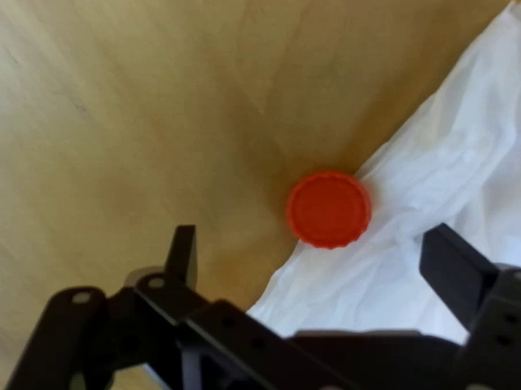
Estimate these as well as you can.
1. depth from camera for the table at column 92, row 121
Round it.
Roughly 15 cm
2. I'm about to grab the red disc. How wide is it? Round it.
Roughly 3 cm
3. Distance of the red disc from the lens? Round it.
Roughly 16 cm
